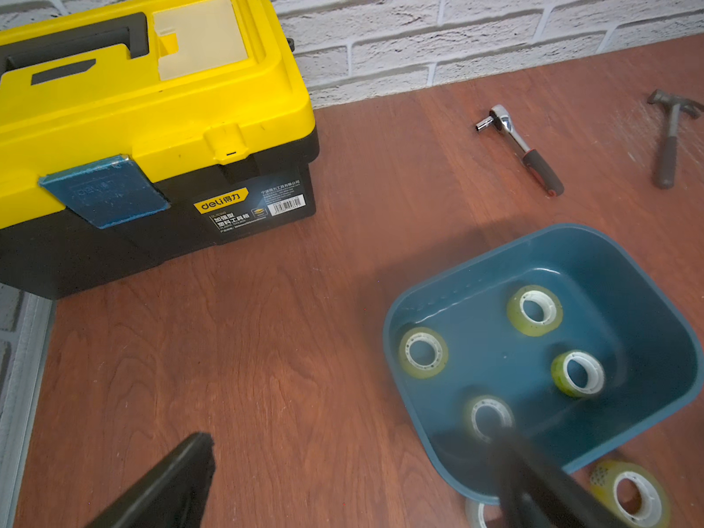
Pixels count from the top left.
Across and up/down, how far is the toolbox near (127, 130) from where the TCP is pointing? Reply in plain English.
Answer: Jog 169 millimeters to the left and 76 millimeters up.
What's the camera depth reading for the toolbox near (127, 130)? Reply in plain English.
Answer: Roughly 220 millimeters from the viewpoint.
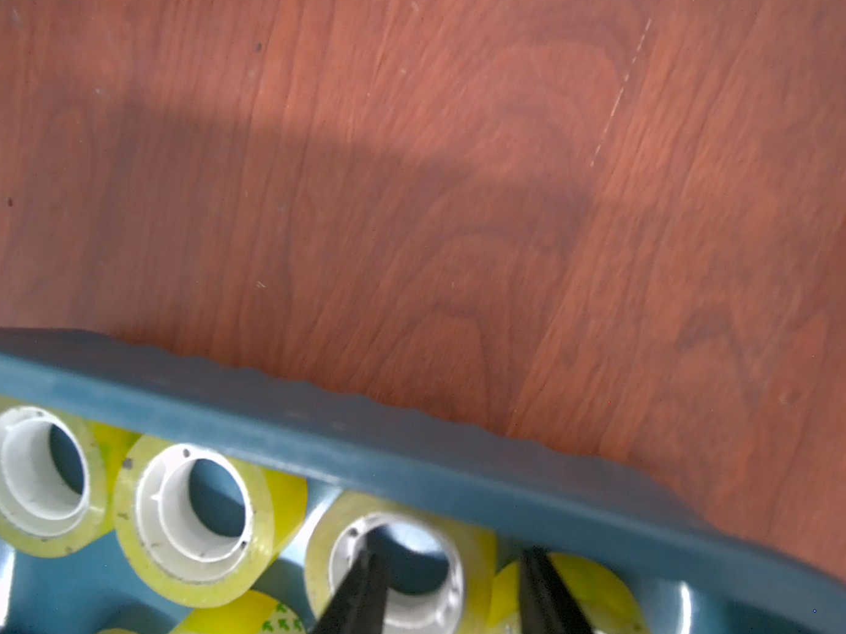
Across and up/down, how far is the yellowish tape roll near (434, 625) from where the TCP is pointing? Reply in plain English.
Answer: Jog 7 millimeters to the left and 19 millimeters down.
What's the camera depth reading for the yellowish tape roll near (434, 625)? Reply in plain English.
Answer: Roughly 106 millimeters from the viewpoint.
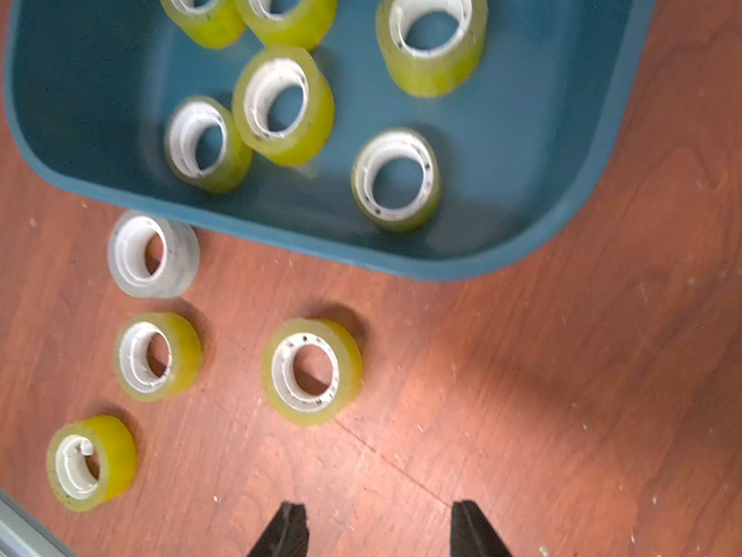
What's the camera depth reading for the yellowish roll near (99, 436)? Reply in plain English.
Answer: Roughly 212 millimeters from the viewpoint.
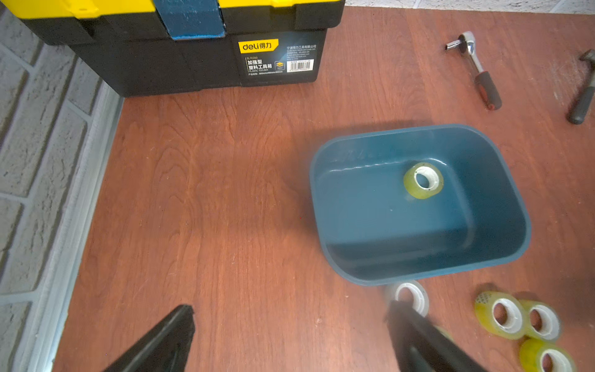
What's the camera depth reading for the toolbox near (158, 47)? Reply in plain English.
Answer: Roughly 271 millimeters from the viewpoint.
